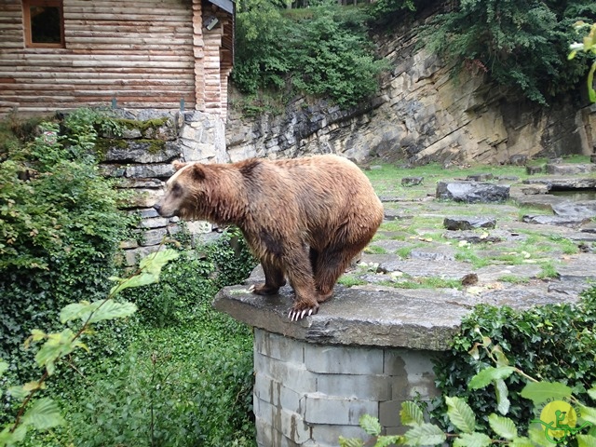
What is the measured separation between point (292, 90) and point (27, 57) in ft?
43.7

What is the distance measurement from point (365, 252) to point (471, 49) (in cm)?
1644

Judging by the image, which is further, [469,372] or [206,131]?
[206,131]

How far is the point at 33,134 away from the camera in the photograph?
30.6 ft

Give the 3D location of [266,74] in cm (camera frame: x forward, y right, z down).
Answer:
(2197, -127, -606)

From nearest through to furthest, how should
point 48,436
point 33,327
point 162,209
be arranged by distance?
point 162,209 → point 48,436 → point 33,327

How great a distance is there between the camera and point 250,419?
5477 mm

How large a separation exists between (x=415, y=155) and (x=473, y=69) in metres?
4.01

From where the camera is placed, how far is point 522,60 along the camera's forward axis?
20766mm

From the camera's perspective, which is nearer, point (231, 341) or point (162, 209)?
point (162, 209)

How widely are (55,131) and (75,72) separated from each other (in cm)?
227

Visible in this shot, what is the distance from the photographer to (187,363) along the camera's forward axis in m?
7.56

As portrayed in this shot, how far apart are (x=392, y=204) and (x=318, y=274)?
7.03m

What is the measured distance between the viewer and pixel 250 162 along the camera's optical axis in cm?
409

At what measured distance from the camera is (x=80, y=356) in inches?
300

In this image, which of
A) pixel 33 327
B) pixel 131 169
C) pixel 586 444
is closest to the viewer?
pixel 586 444

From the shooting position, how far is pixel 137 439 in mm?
5016

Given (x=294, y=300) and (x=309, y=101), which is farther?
(x=309, y=101)

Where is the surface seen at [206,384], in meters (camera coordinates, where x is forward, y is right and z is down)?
(5.89, -1.00, 1.75)

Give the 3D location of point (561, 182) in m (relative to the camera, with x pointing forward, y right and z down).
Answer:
(12.41, 6.02, -0.93)

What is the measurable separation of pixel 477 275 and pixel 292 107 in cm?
1759

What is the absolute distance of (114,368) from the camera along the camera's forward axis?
24.8 feet

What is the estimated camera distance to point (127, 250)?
9.30 metres
